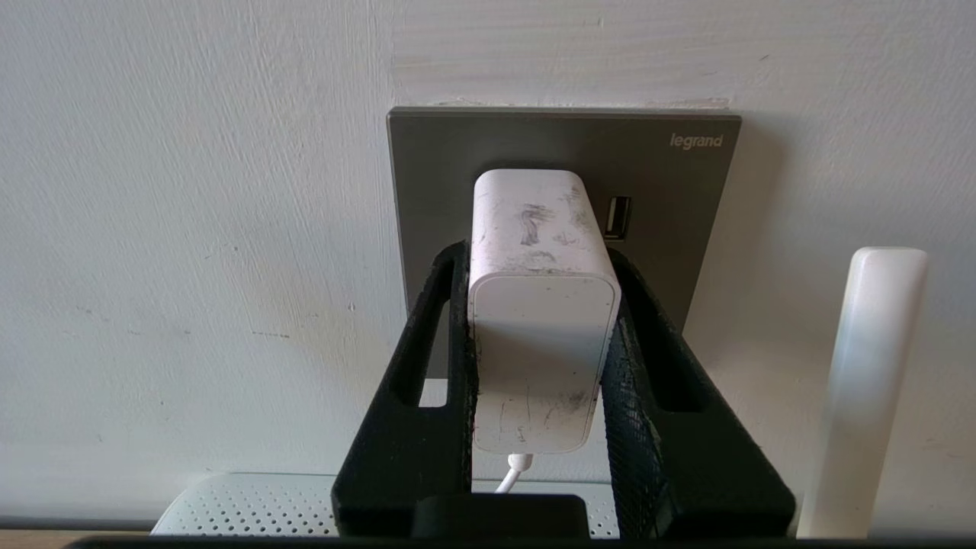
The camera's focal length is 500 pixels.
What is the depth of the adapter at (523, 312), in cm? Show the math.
Actual size ≈ 2.9 cm
Endpoints: (467, 312), (618, 312)
Size in the image = 618 − 467 = 151 px
Distance from the camera = focal length × actual size ÷ size in the image = 500 × 2.9 ÷ 151 = 9.6 cm
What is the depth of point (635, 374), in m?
0.086
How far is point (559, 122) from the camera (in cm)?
12.6
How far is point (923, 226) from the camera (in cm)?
14.7
